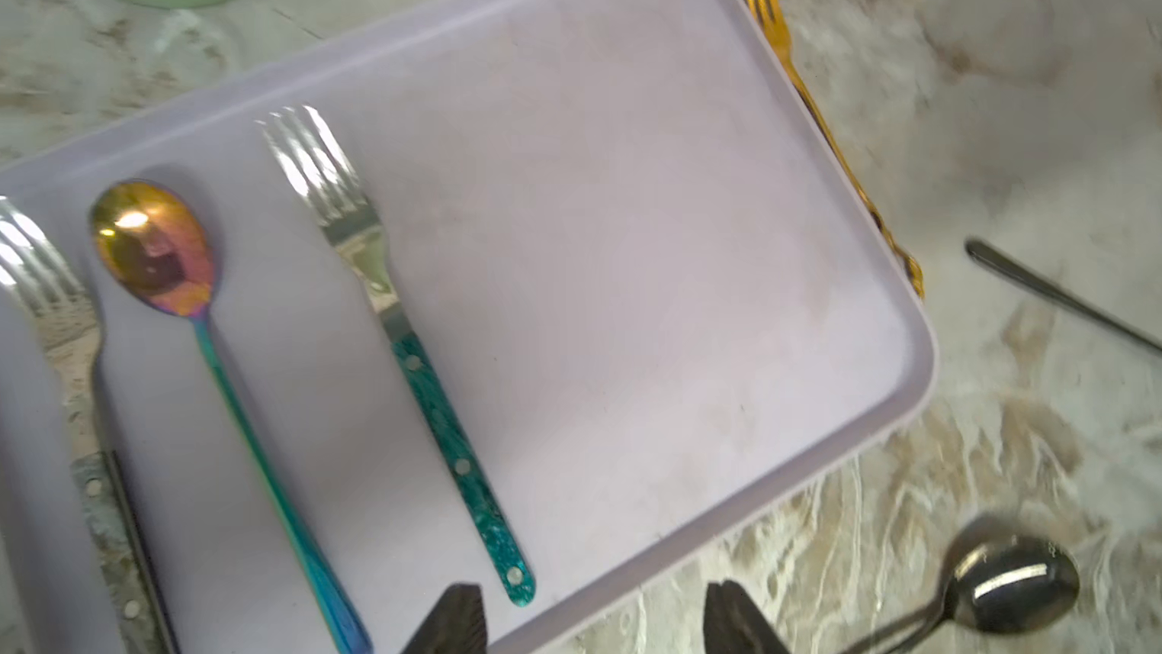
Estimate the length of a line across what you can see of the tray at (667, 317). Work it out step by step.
True size ≈ 34.5 cm
Opposite edges: (127, 480), (827, 149)
Size in pixels = √((827 − 127)² + (480 − 149)²) = 774 px
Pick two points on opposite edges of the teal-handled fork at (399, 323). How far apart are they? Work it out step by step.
True size ≈ 21.8 cm
Opposite edges: (285, 109), (521, 551)
Size in pixels = √((521 − 285)² + (551 − 109)²) = 501 px
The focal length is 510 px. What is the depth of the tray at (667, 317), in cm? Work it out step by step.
Depth = focal length × true size ÷ size in pixels = 510 × 34.5 ÷ 774 = 22.7 cm
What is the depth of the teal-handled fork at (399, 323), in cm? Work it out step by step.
Depth = focal length × true size ÷ size in pixels = 510 × 21.8 ÷ 501 = 22.2 cm
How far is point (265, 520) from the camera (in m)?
0.208
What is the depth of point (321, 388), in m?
0.220
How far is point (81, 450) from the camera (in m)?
0.202
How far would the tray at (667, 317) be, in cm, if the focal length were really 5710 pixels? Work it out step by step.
Depth = focal length × true size ÷ size in pixels = 5710 × 34.5 ÷ 774 = 254.5 cm
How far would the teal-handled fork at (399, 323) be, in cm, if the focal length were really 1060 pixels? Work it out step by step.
Depth = focal length × true size ÷ size in pixels = 1060 × 21.8 ÷ 501 = 46.1 cm
